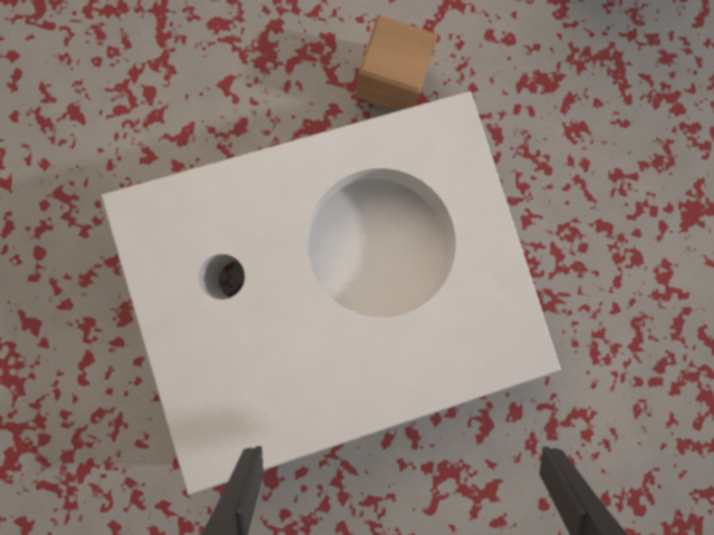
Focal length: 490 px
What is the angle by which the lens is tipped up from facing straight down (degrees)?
5 deg.
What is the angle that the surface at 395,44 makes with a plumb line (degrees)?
90 deg.
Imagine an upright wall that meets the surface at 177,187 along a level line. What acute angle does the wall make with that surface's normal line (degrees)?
0 deg.
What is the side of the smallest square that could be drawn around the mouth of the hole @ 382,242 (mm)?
44 millimetres.
